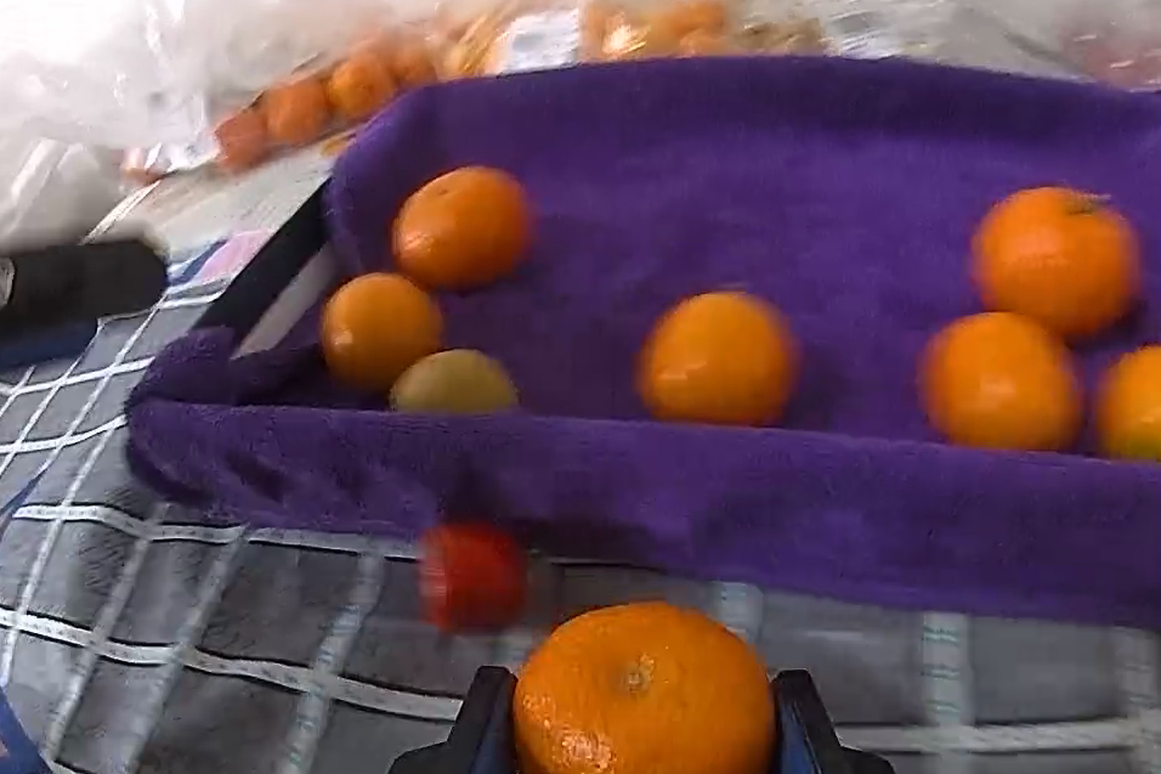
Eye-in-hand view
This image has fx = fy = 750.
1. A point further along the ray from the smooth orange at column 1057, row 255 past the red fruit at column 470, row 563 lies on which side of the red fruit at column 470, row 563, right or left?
left
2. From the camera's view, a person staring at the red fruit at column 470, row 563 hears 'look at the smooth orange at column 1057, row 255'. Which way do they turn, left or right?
right
